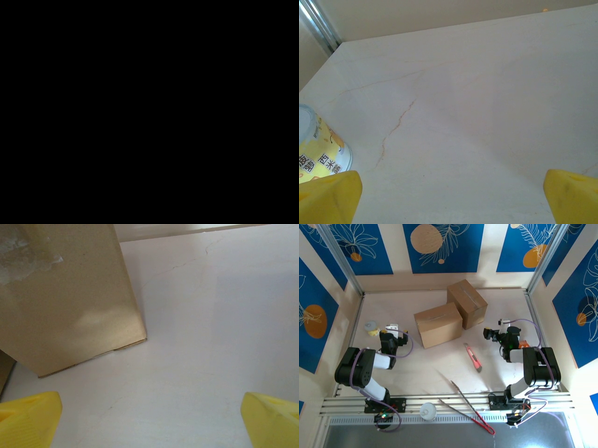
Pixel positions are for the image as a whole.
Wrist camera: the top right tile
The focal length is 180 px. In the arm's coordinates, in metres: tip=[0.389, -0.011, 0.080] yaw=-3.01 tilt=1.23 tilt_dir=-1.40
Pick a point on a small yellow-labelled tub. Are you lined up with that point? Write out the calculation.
Small yellow-labelled tub: at (320, 154)
Spot straight below the gripper: (463, 217)
Offset right in the picture ≈ -0.116 m
Offset up in the picture ≈ 0.043 m
Picture right, in the arm's axes = (cos(yaw), sin(yaw)) = (cos(-3.01), sin(-3.01)) = (-0.991, -0.131)
Picture up, in the arm's axes = (-sin(yaw), cos(yaw)) = (0.131, -0.991)
Move = offset right × picture right + offset up × picture up = -0.116 × (-0.991, -0.131) + 0.043 × (0.131, -0.991) = (0.121, -0.027) m
Target = tip + move = (0.389, -0.011) + (0.121, -0.027) = (0.510, -0.038) m
Distance to move = √(0.121² + (-0.027)²) = 0.124 m
Lined up (within 0.02 m)? 0.124 ≥ 0.02, so no
